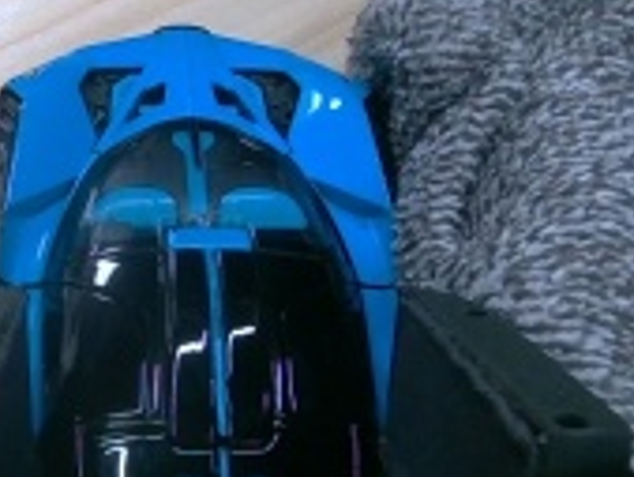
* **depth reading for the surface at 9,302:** 3.4 inches.
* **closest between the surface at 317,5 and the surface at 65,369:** The surface at 65,369.
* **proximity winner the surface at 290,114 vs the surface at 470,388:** The surface at 470,388.
